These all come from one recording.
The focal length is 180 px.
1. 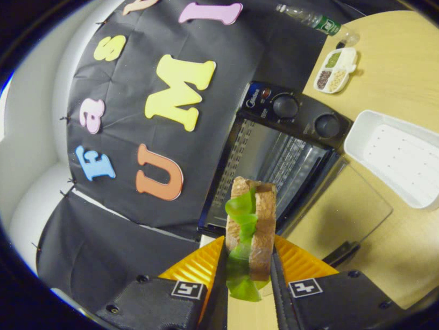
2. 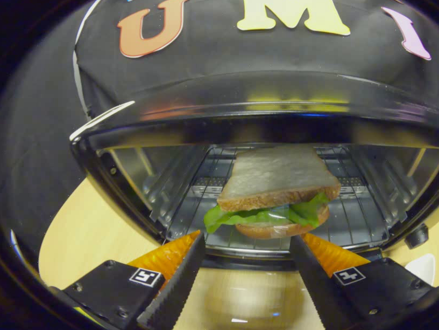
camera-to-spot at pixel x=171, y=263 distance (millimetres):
93
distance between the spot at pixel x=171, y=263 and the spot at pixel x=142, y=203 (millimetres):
83
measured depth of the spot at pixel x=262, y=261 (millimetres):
183
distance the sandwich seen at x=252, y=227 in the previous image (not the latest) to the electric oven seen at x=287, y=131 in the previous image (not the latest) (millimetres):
175
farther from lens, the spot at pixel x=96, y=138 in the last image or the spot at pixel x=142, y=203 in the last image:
spot at pixel x=142, y=203 in the last image
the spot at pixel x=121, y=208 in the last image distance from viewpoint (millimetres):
142
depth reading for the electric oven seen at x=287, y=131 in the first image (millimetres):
226
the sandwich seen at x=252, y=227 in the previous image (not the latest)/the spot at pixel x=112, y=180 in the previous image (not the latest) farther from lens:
spot at pixel x=112, y=180 in the previous image (not the latest)
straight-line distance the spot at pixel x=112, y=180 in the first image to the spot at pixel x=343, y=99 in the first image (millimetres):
1136
